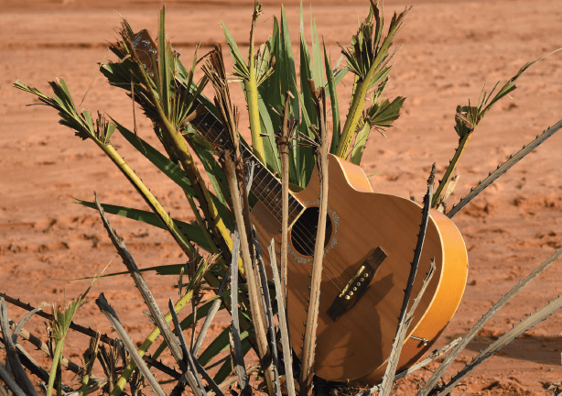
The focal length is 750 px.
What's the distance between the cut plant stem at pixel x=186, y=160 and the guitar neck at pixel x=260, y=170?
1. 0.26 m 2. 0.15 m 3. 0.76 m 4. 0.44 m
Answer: 1
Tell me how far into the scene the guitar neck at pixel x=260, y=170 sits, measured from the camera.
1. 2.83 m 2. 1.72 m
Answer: 2
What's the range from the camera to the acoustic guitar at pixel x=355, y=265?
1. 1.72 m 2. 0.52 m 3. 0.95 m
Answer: 1
